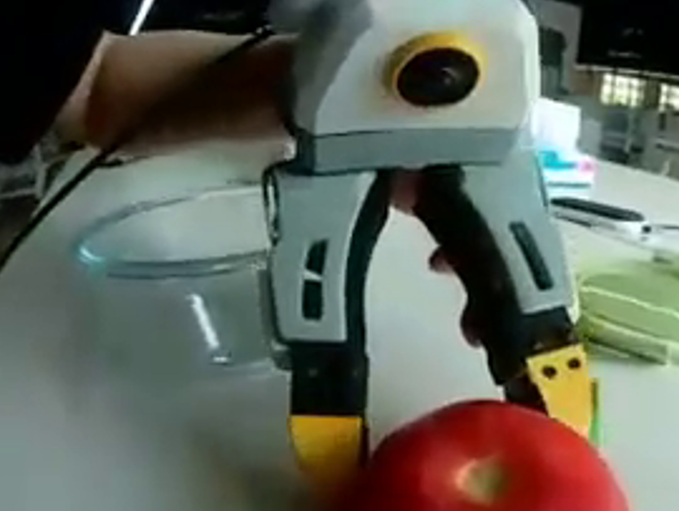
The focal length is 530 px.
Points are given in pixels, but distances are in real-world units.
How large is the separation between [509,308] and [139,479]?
14.7 cm

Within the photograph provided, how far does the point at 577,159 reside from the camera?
0.745m

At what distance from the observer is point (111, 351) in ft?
0.914

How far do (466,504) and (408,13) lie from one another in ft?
0.397

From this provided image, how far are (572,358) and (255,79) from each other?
0.624ft

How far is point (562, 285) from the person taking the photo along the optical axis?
6.41 inches

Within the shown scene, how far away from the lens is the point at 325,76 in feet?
0.490

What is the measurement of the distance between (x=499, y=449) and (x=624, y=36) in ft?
18.613

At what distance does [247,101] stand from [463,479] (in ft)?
0.683

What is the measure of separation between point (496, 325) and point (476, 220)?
3.7 centimetres

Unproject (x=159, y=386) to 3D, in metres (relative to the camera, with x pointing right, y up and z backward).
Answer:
(-0.089, -0.057, -0.242)

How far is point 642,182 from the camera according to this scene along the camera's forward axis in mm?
897

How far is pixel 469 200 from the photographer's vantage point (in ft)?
0.586

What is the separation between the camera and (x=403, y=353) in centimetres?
26.6

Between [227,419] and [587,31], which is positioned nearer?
[227,419]

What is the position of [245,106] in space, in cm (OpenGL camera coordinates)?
(-4.9, 7.3, -25.5)

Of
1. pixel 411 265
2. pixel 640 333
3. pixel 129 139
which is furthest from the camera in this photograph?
pixel 411 265

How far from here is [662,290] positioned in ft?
1.096

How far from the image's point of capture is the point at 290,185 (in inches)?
7.14

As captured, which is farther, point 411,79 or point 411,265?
point 411,265

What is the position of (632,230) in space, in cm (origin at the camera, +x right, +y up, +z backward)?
(29.8, 3.5, -49.3)

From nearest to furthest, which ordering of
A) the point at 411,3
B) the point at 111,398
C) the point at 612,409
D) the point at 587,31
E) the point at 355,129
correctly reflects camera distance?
the point at 411,3, the point at 355,129, the point at 612,409, the point at 111,398, the point at 587,31
